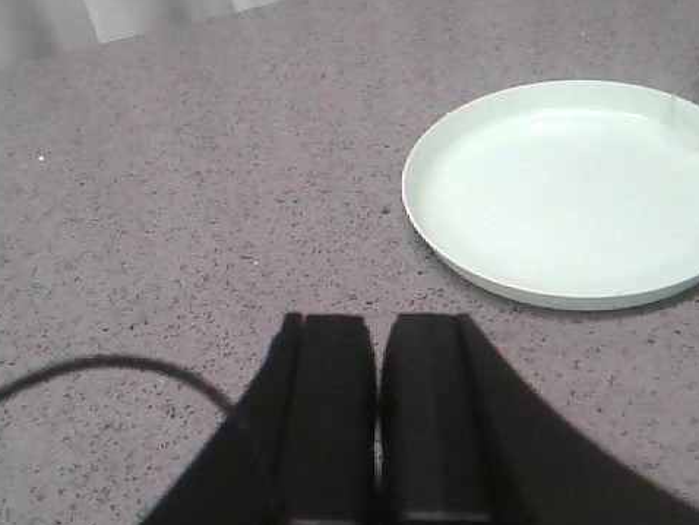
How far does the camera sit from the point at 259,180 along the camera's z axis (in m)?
0.461

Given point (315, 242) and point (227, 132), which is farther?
point (227, 132)

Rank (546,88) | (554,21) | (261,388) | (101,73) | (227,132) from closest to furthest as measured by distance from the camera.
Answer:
(261,388) < (546,88) < (227,132) < (554,21) < (101,73)

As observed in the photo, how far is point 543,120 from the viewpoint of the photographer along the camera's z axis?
1.474ft

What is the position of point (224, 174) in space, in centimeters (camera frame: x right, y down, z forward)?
(-8.2, -5.8, 47.2)

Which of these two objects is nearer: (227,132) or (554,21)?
(227,132)

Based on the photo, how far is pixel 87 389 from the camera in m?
0.357

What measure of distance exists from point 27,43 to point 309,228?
0.420 m

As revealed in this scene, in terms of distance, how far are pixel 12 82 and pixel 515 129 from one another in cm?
44.4

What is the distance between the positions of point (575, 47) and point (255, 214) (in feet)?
0.905

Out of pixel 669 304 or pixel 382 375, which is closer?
pixel 382 375

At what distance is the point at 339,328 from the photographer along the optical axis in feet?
0.364

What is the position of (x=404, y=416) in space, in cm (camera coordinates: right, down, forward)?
(0.7, 1.9, 9.4)

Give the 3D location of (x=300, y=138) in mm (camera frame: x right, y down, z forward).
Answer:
(-34, -85, 490)

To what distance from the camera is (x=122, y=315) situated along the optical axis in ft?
1.283

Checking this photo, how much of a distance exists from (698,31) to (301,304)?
0.366m

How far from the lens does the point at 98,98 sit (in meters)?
0.583

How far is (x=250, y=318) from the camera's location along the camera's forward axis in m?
0.373

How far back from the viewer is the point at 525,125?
44.9cm

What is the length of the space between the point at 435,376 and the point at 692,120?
1.210 feet

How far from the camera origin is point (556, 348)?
325 millimetres

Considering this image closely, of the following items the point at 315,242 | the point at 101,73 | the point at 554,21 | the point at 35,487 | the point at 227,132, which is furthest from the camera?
the point at 101,73

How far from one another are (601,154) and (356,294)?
17.3 cm
